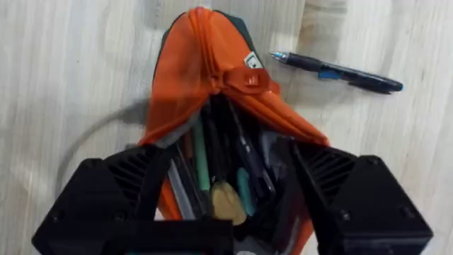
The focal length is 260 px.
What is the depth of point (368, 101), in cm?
27.6
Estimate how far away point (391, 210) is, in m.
0.112
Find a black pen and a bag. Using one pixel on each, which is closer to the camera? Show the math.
Black pen: pixel (336, 71), depth ≈ 26.2 cm
Bag: pixel (191, 64), depth ≈ 19.7 cm
Compare the depths: 19.7 < 26.2
Closer: bag
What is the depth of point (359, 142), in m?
0.279
